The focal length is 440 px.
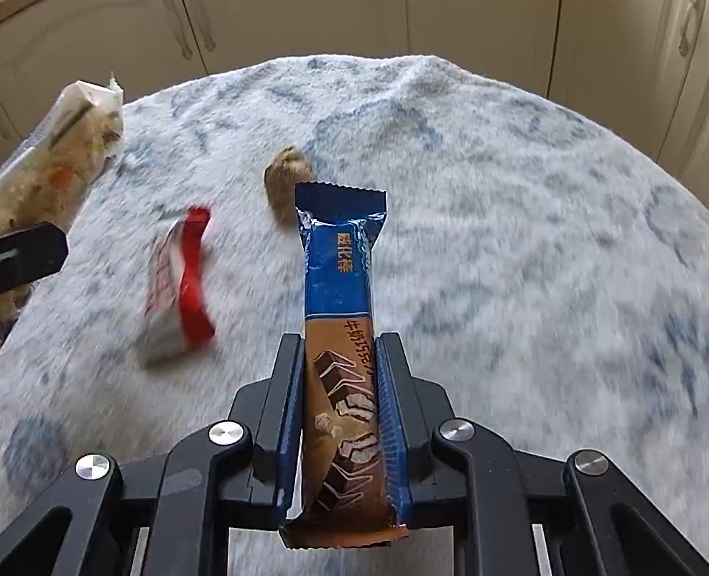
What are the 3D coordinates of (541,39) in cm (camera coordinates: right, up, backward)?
(47.9, 60.3, -90.8)

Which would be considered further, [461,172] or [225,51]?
[225,51]

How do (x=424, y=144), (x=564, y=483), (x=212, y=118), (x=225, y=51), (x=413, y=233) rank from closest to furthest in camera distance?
(x=564, y=483)
(x=413, y=233)
(x=424, y=144)
(x=212, y=118)
(x=225, y=51)

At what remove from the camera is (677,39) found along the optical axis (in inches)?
23.02

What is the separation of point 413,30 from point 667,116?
583 mm

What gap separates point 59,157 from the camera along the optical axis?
13.4 centimetres

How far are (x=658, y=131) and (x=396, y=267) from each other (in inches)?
36.29

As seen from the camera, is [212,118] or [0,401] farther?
[212,118]

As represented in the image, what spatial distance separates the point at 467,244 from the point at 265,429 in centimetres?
12.3

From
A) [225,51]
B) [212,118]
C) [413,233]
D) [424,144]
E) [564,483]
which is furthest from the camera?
[225,51]

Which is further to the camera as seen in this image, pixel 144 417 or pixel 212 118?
pixel 212 118

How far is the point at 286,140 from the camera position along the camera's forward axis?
0.232 metres

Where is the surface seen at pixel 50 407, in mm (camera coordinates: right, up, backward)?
(-129, -56, -155)

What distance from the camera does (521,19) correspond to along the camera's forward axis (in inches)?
33.45

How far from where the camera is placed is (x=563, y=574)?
6.1cm

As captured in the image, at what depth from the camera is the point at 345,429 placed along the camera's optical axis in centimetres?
10.3

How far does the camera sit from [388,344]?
11.6cm

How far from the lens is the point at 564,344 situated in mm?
149

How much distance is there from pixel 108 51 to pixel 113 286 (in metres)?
0.707

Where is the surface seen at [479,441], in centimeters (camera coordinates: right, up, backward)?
(2.4, -3.0, -8.1)

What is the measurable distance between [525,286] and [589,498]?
0.111 metres

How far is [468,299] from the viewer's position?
0.542ft

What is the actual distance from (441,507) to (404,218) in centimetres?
13.8
